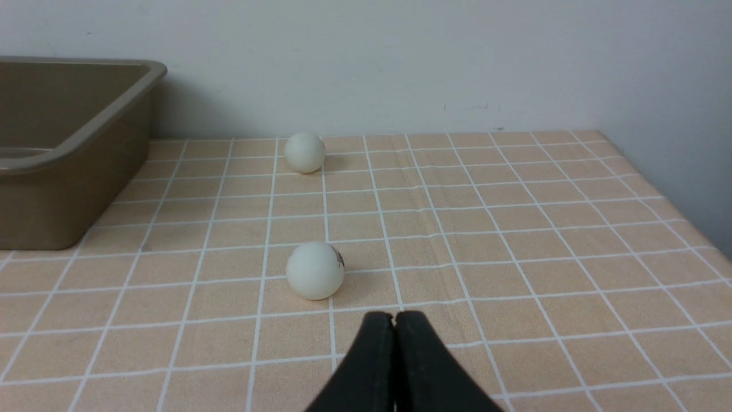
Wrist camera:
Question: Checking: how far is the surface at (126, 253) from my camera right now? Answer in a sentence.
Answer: The camera is 39.8cm from the surface at (126, 253).

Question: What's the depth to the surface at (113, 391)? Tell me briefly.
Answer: Looks like 29.3cm.

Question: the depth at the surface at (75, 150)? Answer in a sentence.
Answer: Its depth is about 34.9cm.

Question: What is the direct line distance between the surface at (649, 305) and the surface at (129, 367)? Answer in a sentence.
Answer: It's about 33.9cm.

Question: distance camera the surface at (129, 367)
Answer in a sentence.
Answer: The camera is 30.8cm from the surface at (129, 367).

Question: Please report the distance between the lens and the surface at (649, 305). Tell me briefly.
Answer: 35.9cm or so.

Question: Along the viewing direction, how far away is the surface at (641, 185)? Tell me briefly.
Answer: Estimated at 49.6cm.

